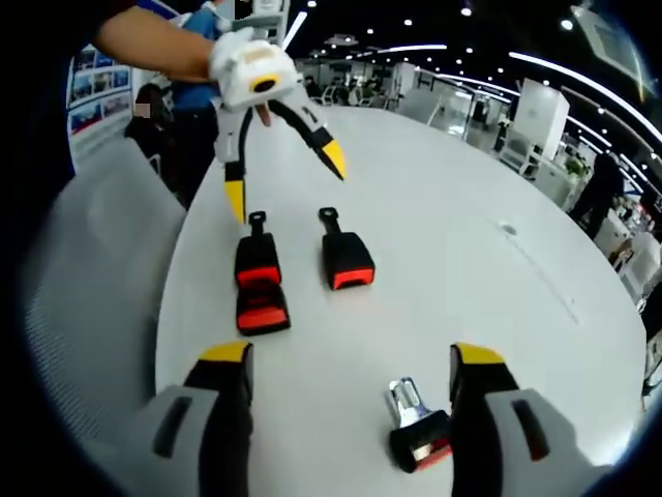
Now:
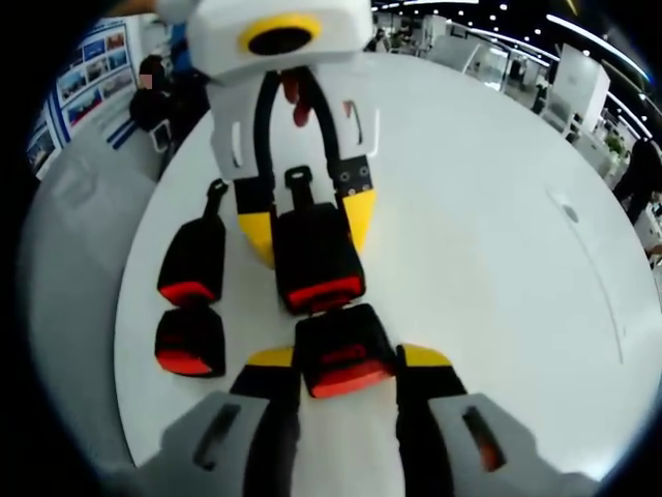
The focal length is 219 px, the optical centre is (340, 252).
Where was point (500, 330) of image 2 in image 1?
[455, 291]
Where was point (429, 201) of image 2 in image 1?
[400, 226]
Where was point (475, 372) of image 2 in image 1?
[444, 313]
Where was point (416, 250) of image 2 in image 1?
[396, 252]
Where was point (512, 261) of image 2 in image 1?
[458, 256]
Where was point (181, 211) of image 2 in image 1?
[223, 232]
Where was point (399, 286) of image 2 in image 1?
[389, 270]
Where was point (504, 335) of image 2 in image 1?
[458, 294]
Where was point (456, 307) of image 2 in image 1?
[424, 279]
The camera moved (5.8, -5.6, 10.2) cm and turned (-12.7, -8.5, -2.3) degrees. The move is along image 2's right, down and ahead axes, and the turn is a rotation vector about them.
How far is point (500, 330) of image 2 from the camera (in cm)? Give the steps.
In image 1: (455, 291)
Lens distortion: too large to triangulate
Estimated depth ≈ 12.6 cm
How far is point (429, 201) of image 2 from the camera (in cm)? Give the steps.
In image 1: (400, 226)
Lens distortion: too large to triangulate
Estimated depth ≈ 19.6 cm
